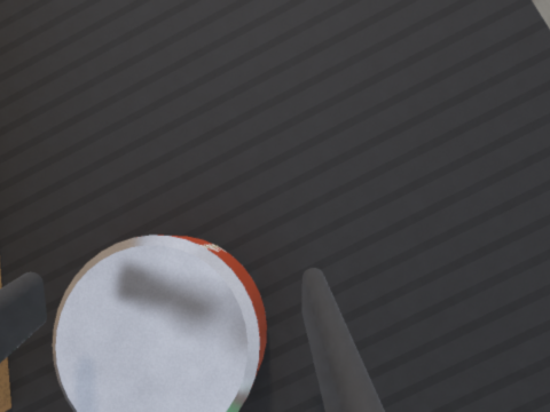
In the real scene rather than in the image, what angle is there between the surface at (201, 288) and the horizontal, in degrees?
0

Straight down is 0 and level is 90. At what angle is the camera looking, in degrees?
7

